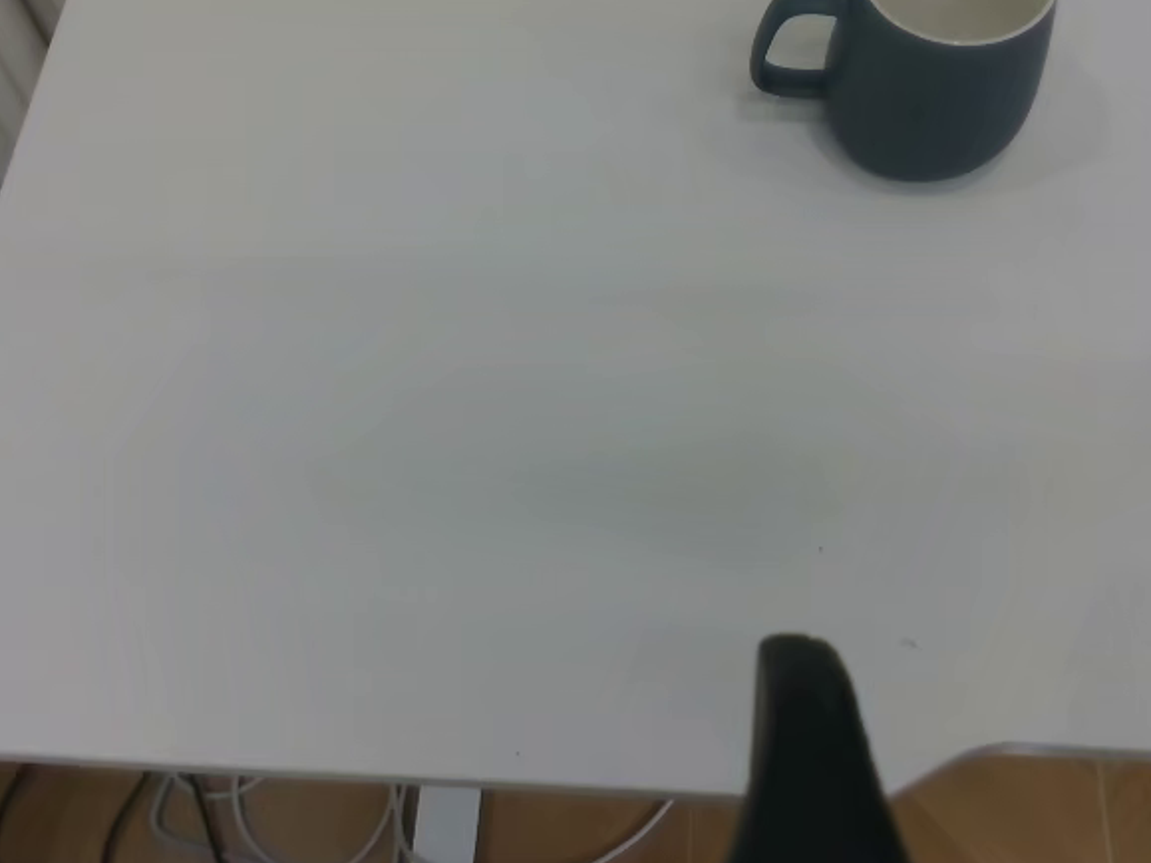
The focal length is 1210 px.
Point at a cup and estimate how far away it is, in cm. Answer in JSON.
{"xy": [931, 74], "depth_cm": 48.7}
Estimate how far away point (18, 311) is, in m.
0.533
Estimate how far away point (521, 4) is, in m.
0.607
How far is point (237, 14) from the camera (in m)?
0.609
